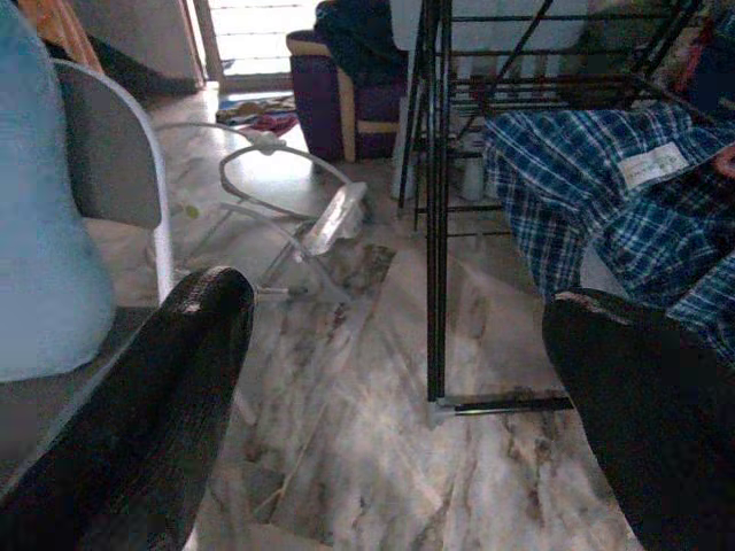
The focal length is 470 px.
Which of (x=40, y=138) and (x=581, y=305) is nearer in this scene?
(x=581, y=305)

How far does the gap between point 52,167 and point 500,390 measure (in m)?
0.895

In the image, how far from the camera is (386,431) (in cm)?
94.9

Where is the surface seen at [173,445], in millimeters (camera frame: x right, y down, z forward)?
(-27, 24, 64)

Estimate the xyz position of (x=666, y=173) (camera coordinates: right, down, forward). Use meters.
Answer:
(0.210, -0.072, 0.328)

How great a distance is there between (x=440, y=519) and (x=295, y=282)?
70.1 centimetres

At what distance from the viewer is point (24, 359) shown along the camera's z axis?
551mm

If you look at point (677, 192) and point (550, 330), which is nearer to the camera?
point (550, 330)

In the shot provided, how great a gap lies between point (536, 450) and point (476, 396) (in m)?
0.160

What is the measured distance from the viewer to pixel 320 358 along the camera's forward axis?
108.9cm

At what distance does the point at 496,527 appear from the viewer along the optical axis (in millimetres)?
807

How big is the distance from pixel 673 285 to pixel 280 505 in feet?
2.452

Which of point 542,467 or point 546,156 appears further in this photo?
point 542,467

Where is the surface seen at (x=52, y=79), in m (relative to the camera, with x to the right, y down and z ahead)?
(-0.337, -0.207, 0.490)

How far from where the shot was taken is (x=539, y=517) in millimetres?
818

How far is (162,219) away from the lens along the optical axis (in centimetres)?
55.7

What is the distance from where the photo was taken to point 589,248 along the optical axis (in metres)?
0.389

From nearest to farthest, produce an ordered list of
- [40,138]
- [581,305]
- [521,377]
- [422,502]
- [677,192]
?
1. [581,305]
2. [677,192]
3. [40,138]
4. [422,502]
5. [521,377]

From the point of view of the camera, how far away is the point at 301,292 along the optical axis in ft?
4.067

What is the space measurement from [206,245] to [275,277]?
26.9 cm

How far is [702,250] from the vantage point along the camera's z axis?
13.28 inches

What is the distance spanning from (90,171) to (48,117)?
74 millimetres

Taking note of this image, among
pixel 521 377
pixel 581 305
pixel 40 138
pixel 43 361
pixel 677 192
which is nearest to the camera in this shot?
pixel 581 305
